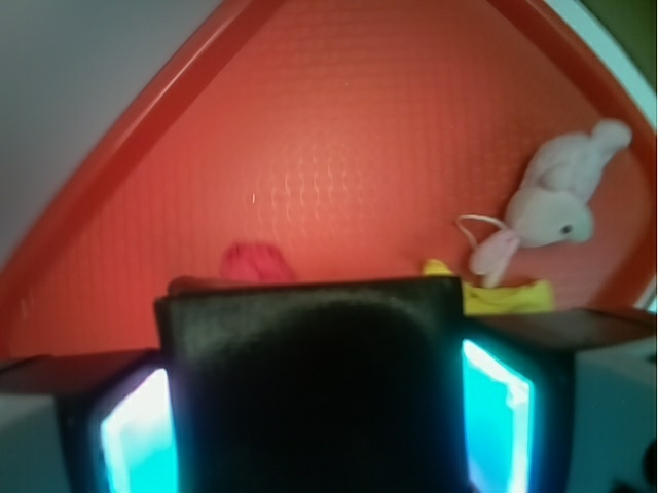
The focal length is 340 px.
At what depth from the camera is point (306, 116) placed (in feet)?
0.600

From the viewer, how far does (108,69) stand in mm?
173

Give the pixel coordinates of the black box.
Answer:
(308, 350)

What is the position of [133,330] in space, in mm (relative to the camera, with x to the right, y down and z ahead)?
(-102, 45, 188)

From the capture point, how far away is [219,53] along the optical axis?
172 mm

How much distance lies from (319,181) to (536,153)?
0.117 meters

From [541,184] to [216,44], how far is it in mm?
178

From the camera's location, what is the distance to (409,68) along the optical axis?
0.603 feet

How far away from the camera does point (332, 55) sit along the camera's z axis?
0.181m

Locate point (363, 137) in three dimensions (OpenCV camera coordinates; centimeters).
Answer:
(2.8, -6.3, 18.5)

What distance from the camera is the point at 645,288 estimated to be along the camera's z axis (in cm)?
19.6

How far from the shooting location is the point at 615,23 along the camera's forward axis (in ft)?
0.613

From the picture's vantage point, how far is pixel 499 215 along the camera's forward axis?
0.627 ft

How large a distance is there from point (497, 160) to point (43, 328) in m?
0.280

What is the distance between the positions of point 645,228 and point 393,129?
178mm
